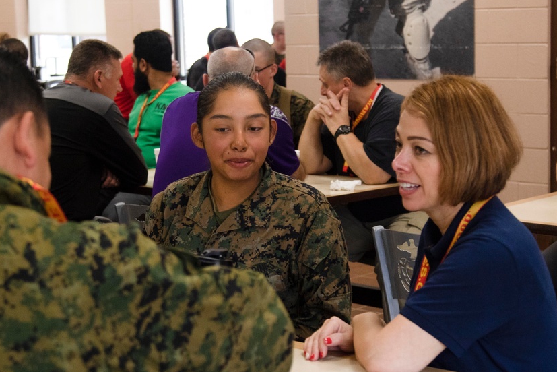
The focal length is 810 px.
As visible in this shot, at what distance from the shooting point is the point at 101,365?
91 cm

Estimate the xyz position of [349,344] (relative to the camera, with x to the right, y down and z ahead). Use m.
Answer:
(0.15, 0.33, 1.70)

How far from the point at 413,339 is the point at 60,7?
976 cm

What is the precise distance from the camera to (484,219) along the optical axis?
162cm

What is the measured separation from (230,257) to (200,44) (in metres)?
7.39

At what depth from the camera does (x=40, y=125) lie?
3.45 feet

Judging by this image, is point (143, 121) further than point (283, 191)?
Yes

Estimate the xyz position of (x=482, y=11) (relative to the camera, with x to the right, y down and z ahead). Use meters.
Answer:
(1.33, -1.13, 5.21)

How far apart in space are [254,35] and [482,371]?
7618 millimetres

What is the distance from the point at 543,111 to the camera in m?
5.00

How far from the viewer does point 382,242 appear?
244cm

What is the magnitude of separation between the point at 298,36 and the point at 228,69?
95.5 inches

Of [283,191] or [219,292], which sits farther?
[283,191]

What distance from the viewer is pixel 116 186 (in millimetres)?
4104

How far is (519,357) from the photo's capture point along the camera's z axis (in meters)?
1.56

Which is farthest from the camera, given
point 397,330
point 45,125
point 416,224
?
point 416,224

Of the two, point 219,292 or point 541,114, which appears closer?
point 219,292

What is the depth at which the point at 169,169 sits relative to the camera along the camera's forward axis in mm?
3263

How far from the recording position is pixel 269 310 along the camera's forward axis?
1017 millimetres

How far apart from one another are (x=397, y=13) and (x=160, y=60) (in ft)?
5.95

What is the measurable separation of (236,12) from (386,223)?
5575 mm

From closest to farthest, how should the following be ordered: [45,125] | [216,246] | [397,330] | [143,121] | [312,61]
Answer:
1. [45,125]
2. [397,330]
3. [216,246]
4. [143,121]
5. [312,61]

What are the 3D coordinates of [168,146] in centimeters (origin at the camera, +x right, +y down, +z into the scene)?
(-45, -16, 330)
